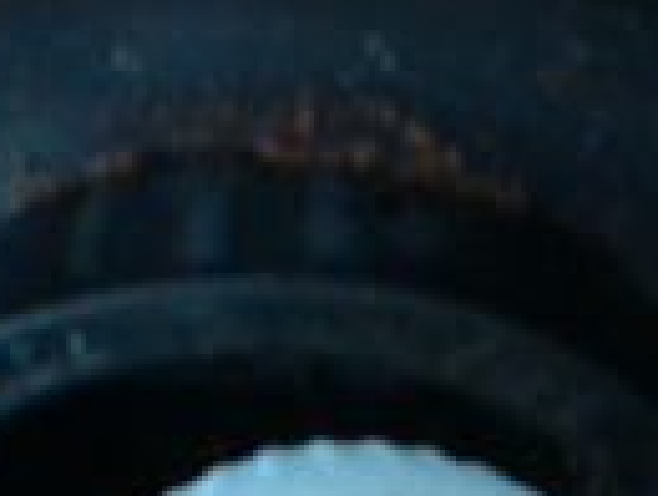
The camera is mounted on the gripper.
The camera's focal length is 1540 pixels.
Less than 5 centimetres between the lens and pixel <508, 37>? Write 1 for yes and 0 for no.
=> 0
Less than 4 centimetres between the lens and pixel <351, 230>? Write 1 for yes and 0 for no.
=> 0
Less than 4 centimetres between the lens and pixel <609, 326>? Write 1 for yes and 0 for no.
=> 0
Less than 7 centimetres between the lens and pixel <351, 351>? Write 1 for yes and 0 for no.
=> 0
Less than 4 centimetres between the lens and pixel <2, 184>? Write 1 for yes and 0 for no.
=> 0
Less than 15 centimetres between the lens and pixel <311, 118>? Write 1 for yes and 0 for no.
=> 1
